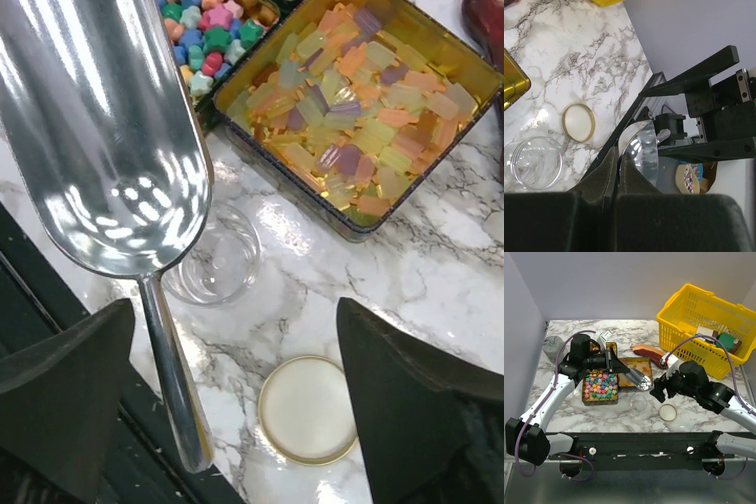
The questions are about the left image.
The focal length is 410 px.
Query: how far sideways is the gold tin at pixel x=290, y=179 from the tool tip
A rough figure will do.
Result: Right: 0.04 m.
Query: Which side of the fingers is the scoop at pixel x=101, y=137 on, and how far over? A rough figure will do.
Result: Left: 0.04 m.
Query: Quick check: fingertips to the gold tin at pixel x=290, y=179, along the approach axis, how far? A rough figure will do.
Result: 0.18 m.
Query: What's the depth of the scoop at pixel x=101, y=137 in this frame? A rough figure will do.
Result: 0.12 m.
